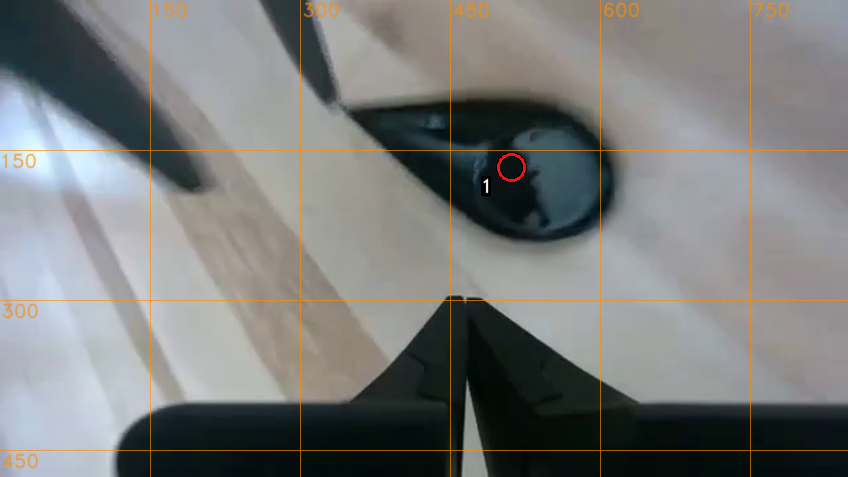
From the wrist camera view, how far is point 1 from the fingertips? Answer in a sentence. That's about 7.0 cm.
